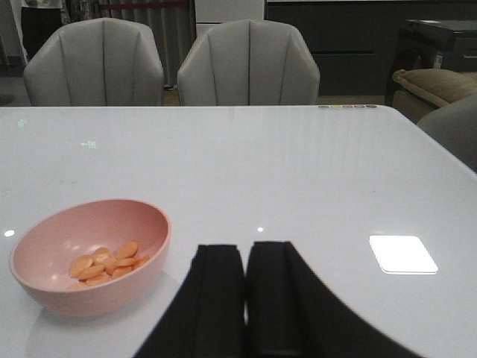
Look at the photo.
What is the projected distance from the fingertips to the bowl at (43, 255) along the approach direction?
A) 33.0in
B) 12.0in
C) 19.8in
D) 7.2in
D)
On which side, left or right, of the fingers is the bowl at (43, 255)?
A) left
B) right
A)
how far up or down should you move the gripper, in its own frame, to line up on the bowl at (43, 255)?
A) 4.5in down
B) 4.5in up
A)
